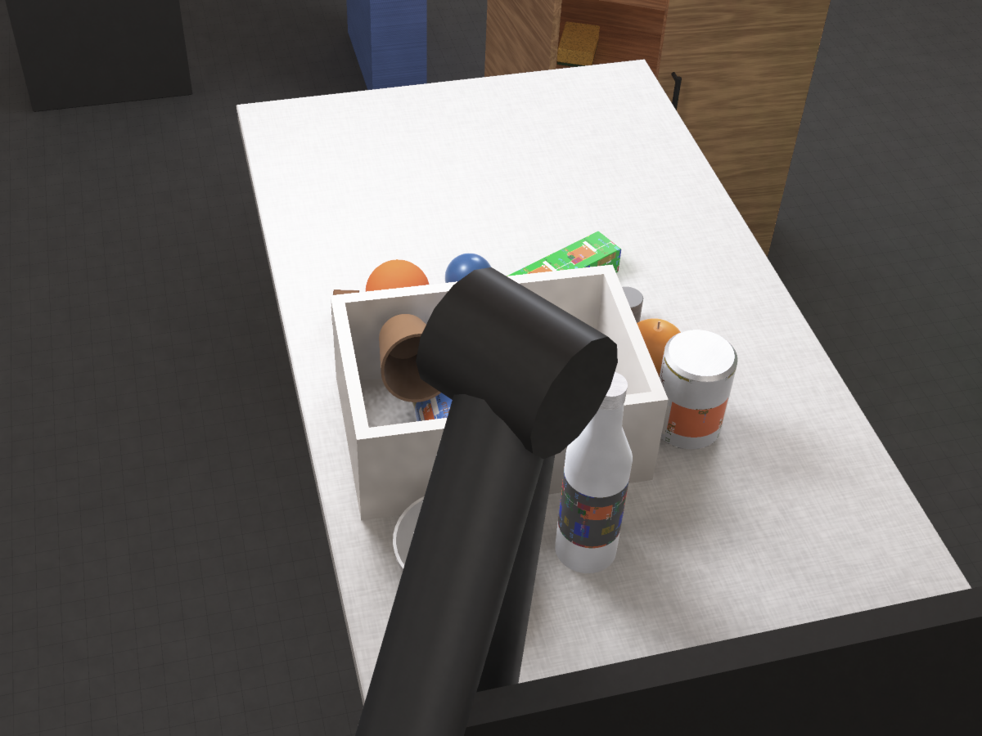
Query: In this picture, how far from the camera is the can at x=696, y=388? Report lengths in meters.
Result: 1.30 m
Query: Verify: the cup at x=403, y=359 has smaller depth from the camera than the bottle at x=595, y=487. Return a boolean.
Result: false
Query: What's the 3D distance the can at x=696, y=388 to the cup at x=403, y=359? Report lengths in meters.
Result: 0.30 m
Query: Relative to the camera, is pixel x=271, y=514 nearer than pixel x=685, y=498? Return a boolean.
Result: false
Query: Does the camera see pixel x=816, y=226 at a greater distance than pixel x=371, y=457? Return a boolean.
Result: true
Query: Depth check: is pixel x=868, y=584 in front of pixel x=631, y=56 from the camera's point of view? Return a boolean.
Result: true
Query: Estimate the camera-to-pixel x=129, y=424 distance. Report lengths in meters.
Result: 2.57 m
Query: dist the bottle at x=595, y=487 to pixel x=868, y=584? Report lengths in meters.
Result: 0.30 m
